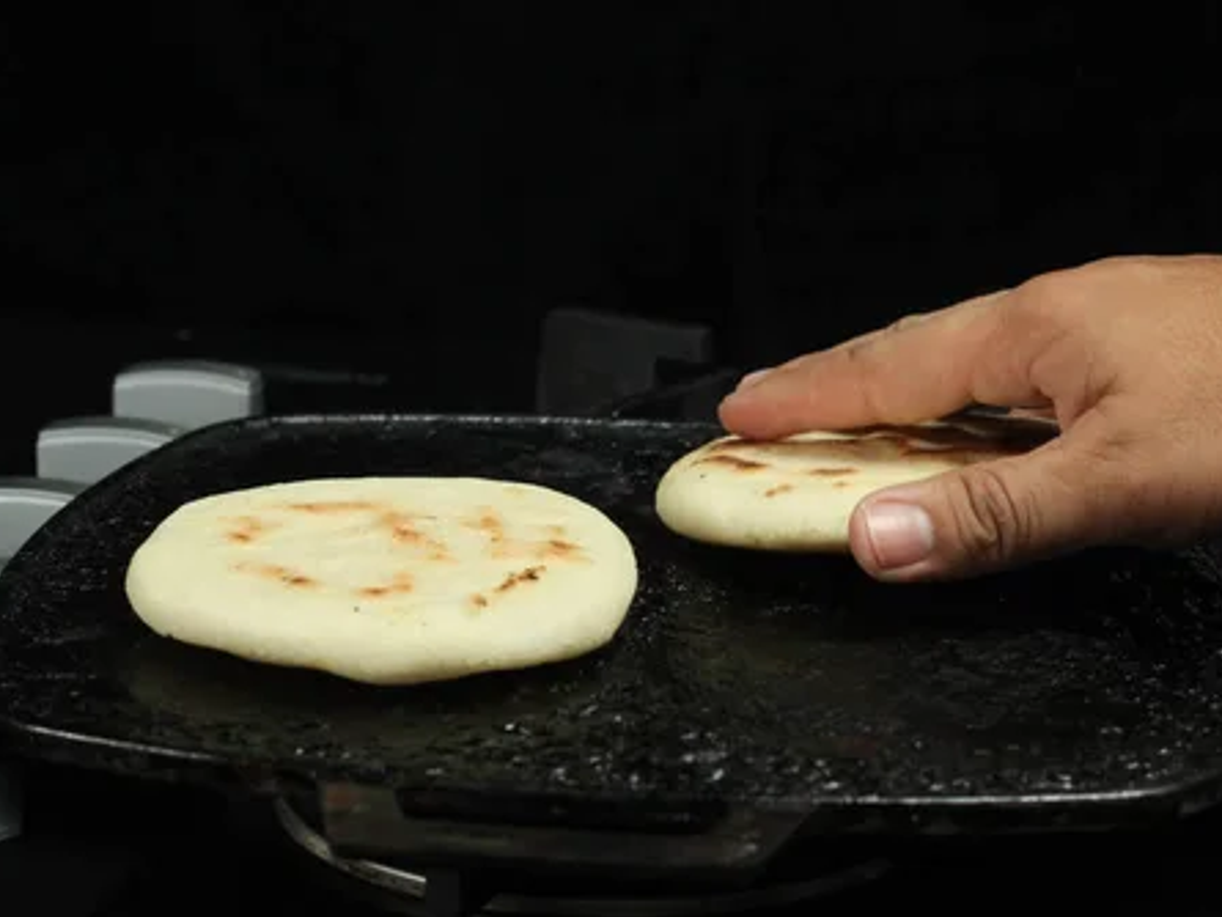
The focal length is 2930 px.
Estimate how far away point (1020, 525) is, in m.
0.640
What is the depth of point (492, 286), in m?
1.006
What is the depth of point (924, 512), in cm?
63.8
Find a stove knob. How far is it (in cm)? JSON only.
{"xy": [188, 393], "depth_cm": 84.4}
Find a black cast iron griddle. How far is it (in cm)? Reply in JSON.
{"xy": [674, 682], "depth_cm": 61.7}
